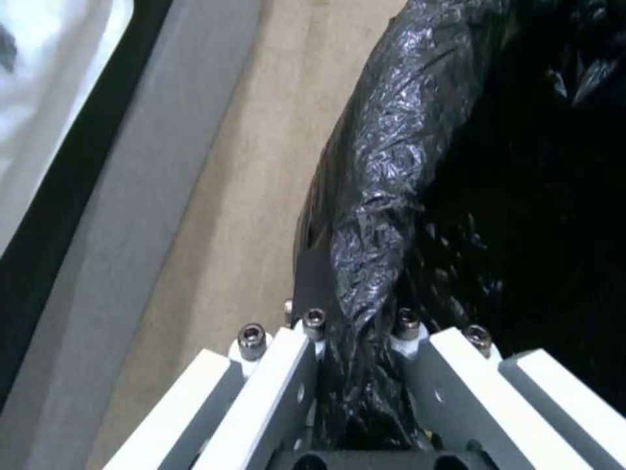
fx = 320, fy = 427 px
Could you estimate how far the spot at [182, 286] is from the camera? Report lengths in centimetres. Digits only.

51.9

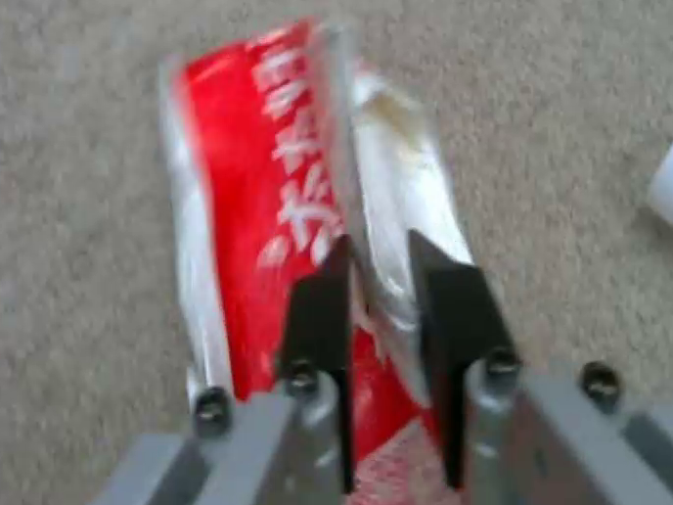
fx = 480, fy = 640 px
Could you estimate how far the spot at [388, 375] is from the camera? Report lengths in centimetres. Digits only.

13.7

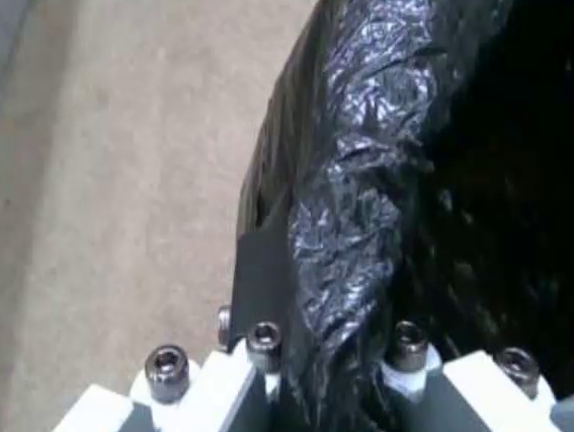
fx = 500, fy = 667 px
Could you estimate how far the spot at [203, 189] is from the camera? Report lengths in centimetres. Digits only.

53.1

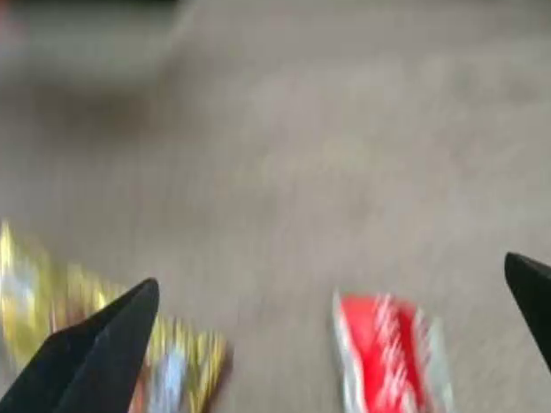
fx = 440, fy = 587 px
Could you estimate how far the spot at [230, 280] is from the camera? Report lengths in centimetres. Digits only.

37.7

